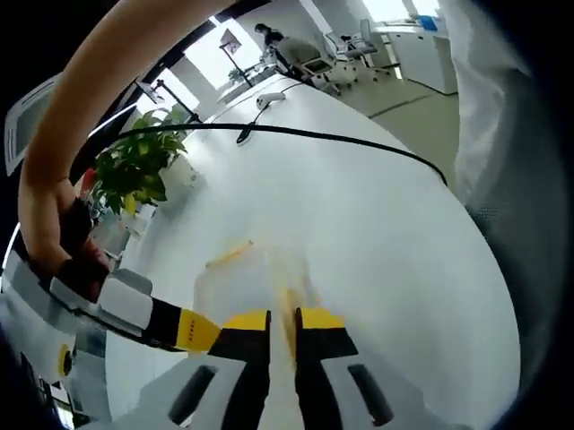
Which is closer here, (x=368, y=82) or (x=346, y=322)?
(x=346, y=322)

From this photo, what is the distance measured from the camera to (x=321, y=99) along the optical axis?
455mm

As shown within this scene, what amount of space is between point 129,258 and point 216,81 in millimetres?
3895

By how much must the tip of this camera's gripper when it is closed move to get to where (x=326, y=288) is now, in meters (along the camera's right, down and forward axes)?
(0.047, 0.019, 0.064)

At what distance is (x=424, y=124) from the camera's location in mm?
1204

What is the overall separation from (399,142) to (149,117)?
2.116 ft

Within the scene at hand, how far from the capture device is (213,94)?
10.162ft

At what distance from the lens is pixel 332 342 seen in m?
0.069

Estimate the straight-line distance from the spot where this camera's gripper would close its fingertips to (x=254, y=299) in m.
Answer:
0.092

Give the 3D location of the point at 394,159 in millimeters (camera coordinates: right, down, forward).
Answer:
(155, -88, 225)

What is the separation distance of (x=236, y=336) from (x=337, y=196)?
0.701ft

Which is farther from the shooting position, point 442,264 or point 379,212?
point 379,212

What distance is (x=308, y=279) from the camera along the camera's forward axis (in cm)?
20.5

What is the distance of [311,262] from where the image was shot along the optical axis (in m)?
0.214

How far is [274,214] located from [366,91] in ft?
8.800

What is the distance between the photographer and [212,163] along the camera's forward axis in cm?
59.8

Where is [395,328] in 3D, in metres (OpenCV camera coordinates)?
(0.100, 0.096, 0.129)

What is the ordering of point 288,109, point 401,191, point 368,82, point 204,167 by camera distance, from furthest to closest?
point 368,82 → point 204,167 → point 288,109 → point 401,191

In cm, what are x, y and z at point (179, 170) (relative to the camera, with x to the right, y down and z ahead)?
(-31.3, -15.4, 49.4)

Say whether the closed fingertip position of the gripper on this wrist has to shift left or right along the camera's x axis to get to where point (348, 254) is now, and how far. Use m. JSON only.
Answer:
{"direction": "right", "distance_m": 0.072}

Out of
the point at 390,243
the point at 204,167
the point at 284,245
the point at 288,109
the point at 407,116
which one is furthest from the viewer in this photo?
the point at 407,116

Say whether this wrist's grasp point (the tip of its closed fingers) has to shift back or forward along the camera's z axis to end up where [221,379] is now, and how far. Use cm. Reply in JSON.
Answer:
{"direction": "back", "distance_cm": 8.0}

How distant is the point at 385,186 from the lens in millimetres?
214

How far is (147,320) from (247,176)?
0.368m

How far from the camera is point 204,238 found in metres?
0.360

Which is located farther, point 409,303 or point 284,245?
point 284,245

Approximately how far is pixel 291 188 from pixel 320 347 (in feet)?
0.849
